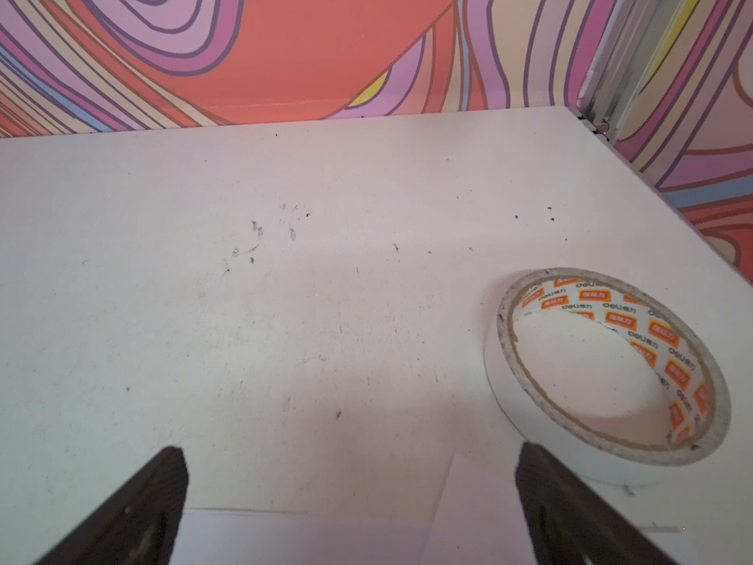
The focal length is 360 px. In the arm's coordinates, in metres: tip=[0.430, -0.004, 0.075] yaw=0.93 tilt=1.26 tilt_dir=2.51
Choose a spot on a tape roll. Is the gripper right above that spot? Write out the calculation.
Tape roll: pixel (615, 460)
Where the gripper would land: (350, 524)
Error right in the picture ≈ 0.098 m
Error up in the picture ≈ 0.012 m
Picture right, in the arm's axes = (cos(yaw), sin(yaw)) = (cos(0.93), sin(0.93)) = (0.598, 0.802)
Picture up, in the arm's axes = (-sin(yaw), cos(yaw)) = (-0.802, 0.598)
Move = error right × picture right + error up × picture up = 0.098 × (0.598, 0.802) + 0.012 × (-0.802, 0.598) = (0.049, 0.086) m
Target = tip + move = (0.430, -0.004) + (0.049, 0.086) = (0.479, 0.082) m
Distance to move = √(0.049² + 0.086²) = 0.099 m
Lined up (within 0.02 m)? 0.099 ≥ 0.02, so no
